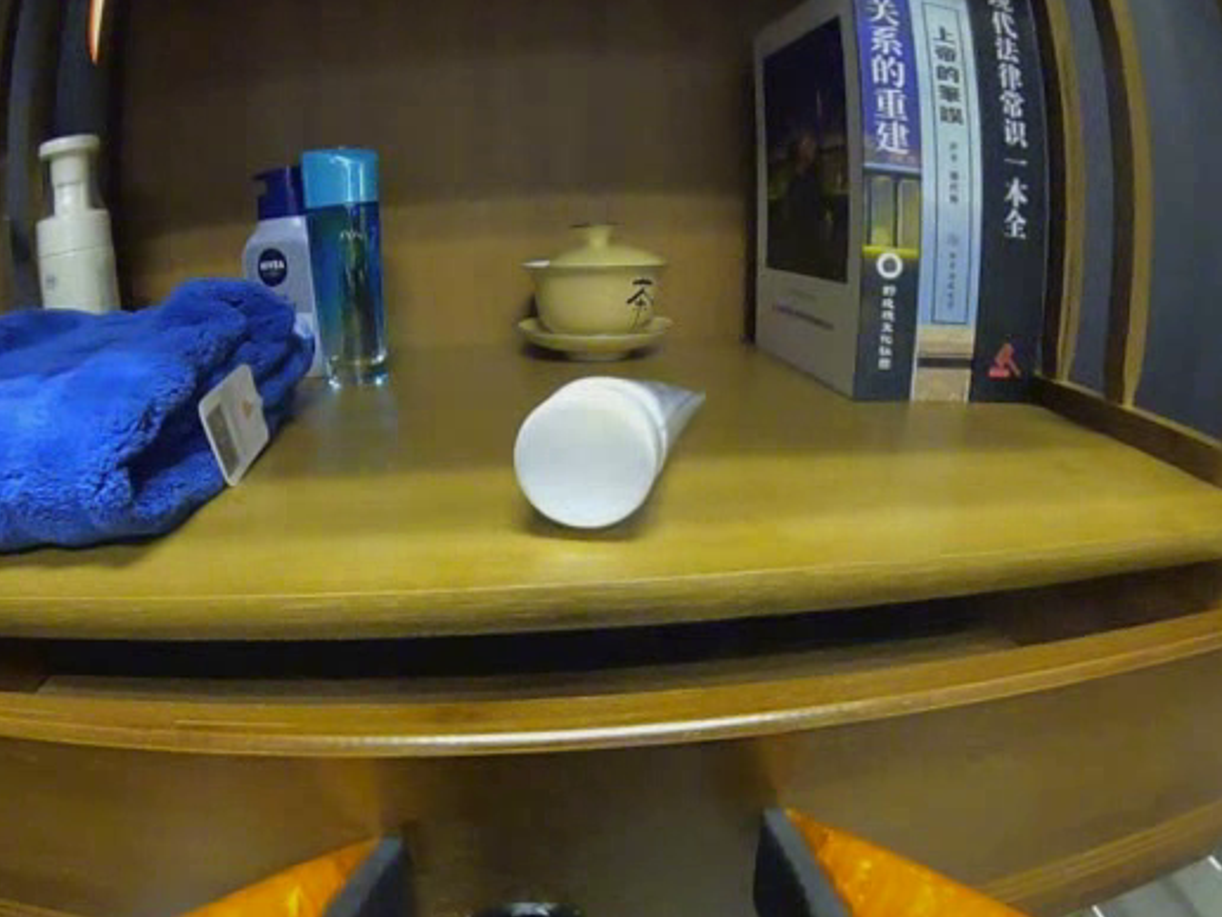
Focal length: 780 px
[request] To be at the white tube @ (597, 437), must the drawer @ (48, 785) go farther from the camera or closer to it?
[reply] farther
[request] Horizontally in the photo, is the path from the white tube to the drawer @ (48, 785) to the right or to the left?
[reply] left
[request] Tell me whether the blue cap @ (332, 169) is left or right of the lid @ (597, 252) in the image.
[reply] left
